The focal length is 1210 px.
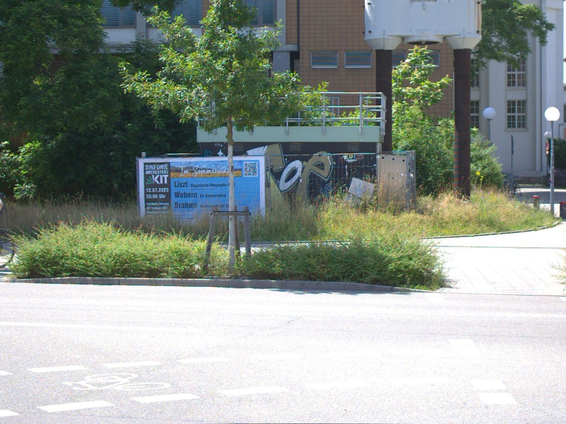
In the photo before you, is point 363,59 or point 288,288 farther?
point 363,59

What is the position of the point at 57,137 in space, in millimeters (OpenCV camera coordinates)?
(-7272, -2376, 39142)

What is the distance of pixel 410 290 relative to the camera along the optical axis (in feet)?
63.3

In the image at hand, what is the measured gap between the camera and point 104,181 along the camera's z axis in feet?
128

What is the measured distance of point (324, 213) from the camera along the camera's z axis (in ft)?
95.5

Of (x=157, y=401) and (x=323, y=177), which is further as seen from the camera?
(x=323, y=177)

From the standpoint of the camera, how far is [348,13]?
58.3m

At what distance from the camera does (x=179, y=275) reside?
68.4 ft

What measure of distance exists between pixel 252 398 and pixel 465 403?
5.38 ft

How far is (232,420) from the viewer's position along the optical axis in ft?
27.8

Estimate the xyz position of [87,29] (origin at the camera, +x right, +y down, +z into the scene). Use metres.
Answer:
(-5.17, -4.80, 32.17)

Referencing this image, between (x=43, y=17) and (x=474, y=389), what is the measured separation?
24.6 m

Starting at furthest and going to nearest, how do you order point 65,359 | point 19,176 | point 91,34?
1. point 19,176
2. point 91,34
3. point 65,359

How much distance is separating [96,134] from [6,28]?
21.8ft

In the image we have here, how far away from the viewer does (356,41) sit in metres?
58.3

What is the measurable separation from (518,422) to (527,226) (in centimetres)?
2265

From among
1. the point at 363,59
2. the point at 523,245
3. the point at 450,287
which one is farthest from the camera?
the point at 363,59

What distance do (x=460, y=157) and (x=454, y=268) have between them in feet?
61.7

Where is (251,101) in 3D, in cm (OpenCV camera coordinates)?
(-53, -183, 2016)

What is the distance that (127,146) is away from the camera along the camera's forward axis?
3876 cm

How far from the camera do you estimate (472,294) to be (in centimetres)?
1898

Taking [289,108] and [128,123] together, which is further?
[128,123]

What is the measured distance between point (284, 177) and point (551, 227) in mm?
7053
